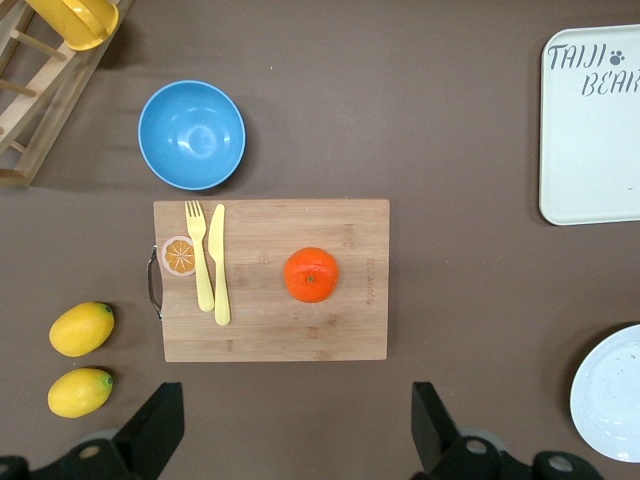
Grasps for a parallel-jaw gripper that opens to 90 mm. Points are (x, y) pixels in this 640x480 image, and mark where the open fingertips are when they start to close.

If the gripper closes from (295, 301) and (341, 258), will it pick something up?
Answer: Yes

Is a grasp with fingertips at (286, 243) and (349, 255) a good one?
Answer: No

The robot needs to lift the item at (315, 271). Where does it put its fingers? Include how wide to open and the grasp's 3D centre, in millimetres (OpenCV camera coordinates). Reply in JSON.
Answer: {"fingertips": [[277, 271], [344, 276]], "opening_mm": 90, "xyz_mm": [-16, 40, 527]}

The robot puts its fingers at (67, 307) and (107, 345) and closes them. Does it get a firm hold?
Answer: Yes

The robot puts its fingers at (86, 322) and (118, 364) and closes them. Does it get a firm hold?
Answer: No

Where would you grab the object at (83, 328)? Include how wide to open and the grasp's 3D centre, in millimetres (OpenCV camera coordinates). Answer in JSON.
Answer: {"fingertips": [[69, 302], [105, 351]], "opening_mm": 85, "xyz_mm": [-334, 117, 546]}

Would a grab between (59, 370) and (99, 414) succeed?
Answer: Yes

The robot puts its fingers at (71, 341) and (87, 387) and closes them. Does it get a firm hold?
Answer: No

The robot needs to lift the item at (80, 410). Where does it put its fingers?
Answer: [[61, 367], [105, 410]]

